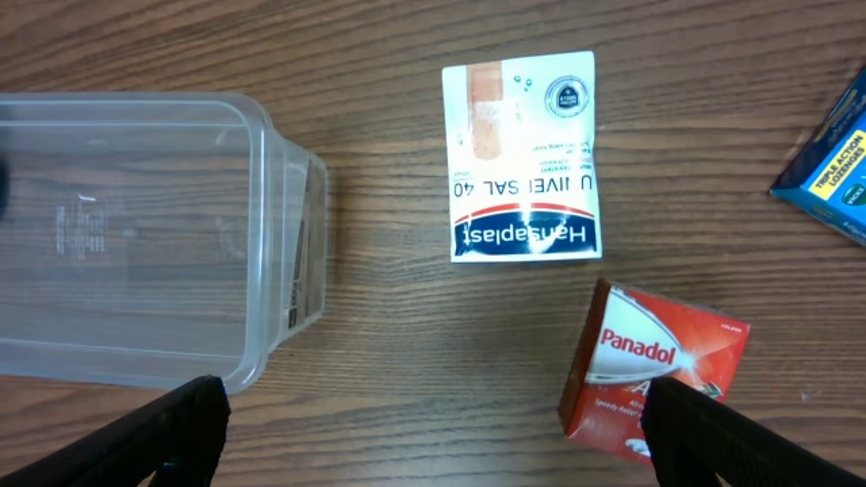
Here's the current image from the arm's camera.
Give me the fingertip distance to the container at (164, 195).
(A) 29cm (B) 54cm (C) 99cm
(A) 29cm
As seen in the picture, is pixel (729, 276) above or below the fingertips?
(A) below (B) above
(B) above
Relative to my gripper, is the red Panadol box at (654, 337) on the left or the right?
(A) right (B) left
(A) right
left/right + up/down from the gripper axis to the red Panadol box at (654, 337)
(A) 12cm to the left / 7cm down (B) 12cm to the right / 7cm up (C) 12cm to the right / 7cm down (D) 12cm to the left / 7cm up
(C) 12cm to the right / 7cm down
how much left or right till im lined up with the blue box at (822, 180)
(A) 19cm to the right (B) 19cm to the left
(A) 19cm to the right
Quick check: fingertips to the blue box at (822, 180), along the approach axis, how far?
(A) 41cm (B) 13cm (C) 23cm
(B) 13cm
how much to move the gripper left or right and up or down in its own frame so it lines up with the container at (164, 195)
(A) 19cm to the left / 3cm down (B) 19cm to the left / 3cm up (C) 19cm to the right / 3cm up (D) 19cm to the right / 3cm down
(A) 19cm to the left / 3cm down
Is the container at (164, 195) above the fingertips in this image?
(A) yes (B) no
(A) yes
